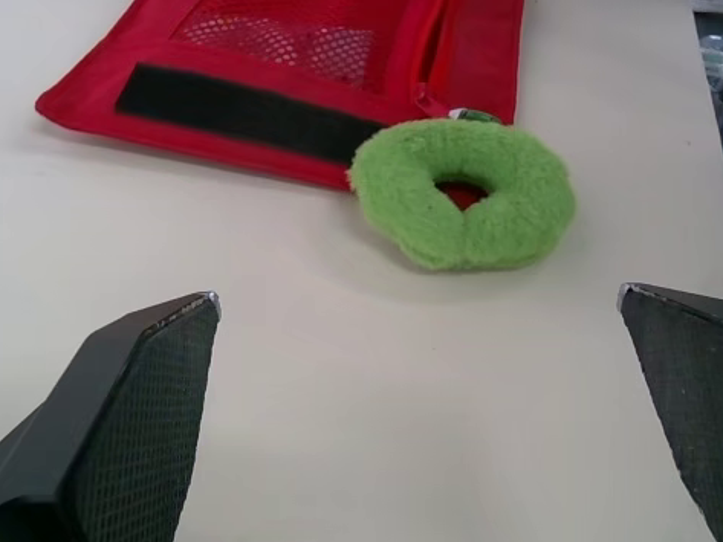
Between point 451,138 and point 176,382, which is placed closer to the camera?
point 176,382

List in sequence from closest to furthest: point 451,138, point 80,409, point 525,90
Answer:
point 80,409 < point 451,138 < point 525,90

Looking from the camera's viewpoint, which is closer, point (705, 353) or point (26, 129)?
point (705, 353)

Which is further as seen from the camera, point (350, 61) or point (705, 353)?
point (350, 61)

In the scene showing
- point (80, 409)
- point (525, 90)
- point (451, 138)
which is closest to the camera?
point (80, 409)

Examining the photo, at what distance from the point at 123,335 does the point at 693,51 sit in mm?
321

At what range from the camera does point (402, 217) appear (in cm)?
18.5

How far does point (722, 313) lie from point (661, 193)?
6.79 inches

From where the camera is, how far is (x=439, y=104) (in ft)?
0.772

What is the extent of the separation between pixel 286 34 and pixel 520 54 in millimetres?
110

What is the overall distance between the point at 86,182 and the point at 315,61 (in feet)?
0.331

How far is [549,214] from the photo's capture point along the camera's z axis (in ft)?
0.622

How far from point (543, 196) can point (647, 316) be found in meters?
0.103

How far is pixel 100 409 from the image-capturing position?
6.3 cm

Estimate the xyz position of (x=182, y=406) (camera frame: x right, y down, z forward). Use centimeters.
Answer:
(-2.5, 1.9, 8.4)

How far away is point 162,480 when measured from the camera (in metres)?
0.076

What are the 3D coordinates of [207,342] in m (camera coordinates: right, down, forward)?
(-0.025, 0.012, 0.097)

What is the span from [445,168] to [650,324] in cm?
11.4

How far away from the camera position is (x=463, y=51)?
0.875ft

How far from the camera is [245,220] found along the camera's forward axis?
0.198 m

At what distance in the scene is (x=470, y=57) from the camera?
0.265 m

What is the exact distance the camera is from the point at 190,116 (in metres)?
0.216

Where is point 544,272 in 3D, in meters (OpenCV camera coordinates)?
(0.061, 0.000, 0.200)
